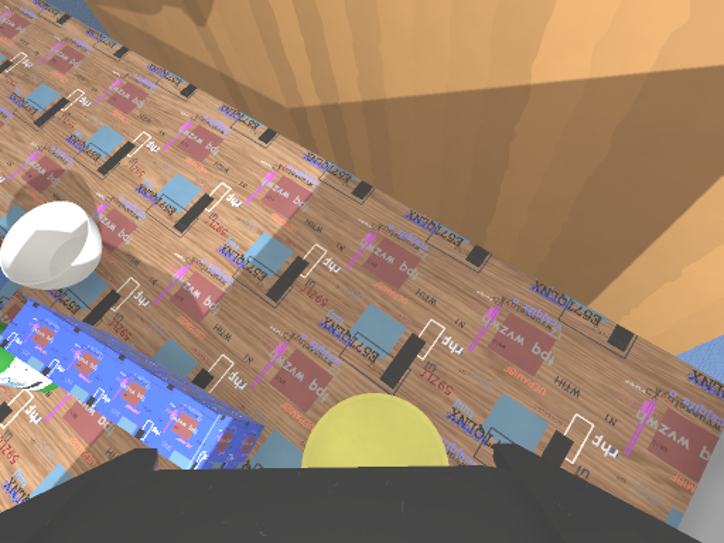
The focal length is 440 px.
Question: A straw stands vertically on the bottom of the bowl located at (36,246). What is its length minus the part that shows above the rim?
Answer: about 1.9 inches

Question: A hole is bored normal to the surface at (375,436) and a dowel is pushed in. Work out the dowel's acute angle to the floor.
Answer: about 90°

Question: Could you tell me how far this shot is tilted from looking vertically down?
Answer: about 25°

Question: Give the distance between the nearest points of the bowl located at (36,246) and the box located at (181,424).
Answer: about 2.2 inches

